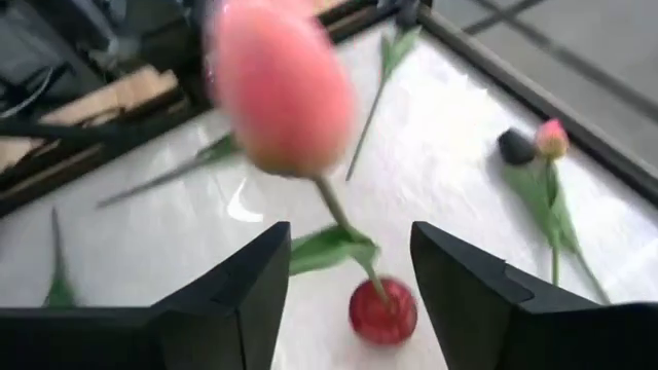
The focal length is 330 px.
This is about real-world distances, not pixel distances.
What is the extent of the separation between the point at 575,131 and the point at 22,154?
824 millimetres

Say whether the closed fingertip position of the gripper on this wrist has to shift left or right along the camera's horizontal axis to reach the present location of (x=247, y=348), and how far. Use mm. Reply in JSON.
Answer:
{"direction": "left", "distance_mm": 26}

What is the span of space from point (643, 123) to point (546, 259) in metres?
1.557

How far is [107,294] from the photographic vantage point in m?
0.414

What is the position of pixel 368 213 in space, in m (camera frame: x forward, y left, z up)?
(0.417, -0.051, -0.036)

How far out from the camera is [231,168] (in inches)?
19.13

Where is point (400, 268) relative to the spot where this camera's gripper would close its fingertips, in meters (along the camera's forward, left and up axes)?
(0.268, -0.072, -0.077)

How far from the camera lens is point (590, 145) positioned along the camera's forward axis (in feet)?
1.320

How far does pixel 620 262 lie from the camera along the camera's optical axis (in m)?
0.346

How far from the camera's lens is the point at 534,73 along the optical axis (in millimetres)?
1626

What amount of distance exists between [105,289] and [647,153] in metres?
1.842

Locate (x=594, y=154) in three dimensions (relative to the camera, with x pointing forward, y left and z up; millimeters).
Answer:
(401, -326, 36)

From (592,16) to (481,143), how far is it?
6.434ft

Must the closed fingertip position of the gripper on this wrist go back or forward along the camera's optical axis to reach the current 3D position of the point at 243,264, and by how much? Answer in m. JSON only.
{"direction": "back", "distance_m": 0.037}

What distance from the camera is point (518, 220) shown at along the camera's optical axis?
1.261 feet

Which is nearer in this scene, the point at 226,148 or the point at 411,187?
the point at 411,187

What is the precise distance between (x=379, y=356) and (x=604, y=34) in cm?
212.7

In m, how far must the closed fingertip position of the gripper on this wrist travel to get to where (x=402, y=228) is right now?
0.304

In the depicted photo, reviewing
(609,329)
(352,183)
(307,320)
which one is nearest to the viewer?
(609,329)

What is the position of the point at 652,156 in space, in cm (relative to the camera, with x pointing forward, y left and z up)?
(132.2, -130.5, 11.1)

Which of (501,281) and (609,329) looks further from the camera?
(501,281)

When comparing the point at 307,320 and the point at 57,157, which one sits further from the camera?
the point at 57,157

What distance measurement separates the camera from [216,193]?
468 millimetres

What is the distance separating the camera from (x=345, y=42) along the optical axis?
1.945 feet

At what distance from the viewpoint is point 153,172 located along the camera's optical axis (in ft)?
1.660

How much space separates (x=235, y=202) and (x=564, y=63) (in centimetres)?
186.1

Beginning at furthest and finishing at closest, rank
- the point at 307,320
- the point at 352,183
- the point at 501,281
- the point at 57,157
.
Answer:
the point at 57,157, the point at 352,183, the point at 307,320, the point at 501,281
